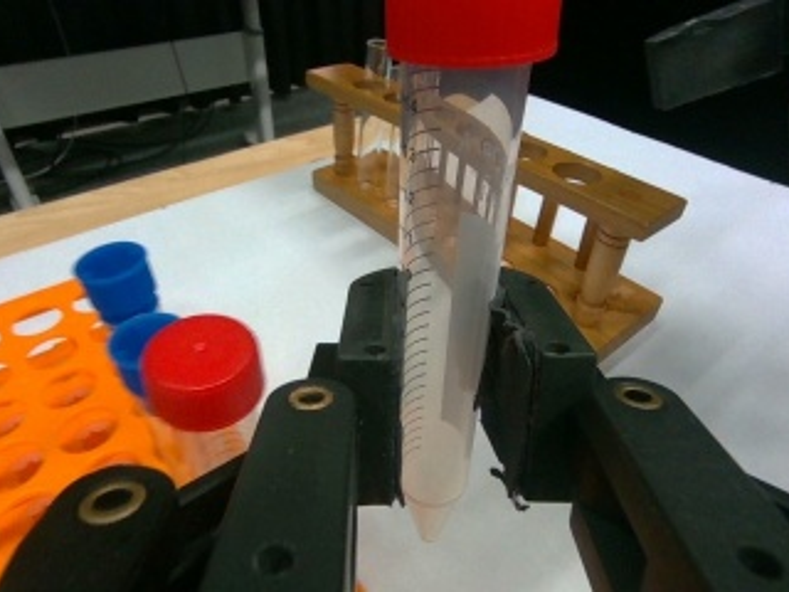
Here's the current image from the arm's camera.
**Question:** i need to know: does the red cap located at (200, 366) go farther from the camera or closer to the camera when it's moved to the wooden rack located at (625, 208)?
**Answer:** Farther.

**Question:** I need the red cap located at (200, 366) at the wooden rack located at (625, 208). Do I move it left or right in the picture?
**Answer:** Right.

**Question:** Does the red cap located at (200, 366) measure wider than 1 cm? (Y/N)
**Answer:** Y.

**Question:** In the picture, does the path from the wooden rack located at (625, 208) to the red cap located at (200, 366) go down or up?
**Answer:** Down.

